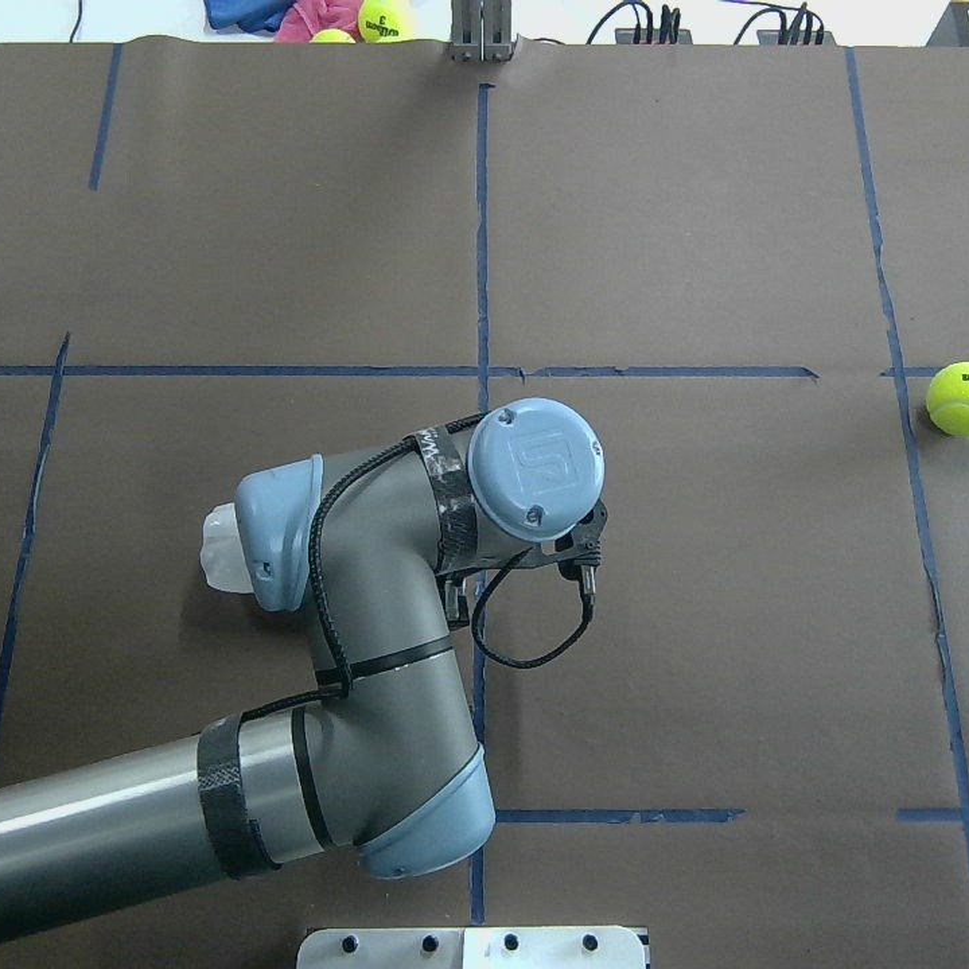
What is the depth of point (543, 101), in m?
1.018
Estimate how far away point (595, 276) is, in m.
0.936
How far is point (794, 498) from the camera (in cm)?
85.8
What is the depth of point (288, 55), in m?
1.031
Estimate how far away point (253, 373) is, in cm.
89.4
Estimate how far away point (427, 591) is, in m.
0.497
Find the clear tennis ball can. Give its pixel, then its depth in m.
(221, 555), 0.766 m
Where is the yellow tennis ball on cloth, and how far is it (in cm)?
(378, 20), 111.9 cm
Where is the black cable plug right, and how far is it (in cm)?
(805, 28), 112.4 cm
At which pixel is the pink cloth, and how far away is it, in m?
(303, 19), 1.159 m
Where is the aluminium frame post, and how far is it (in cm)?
(481, 30), 99.0 cm
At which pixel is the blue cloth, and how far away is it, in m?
(261, 15), 1.173 m
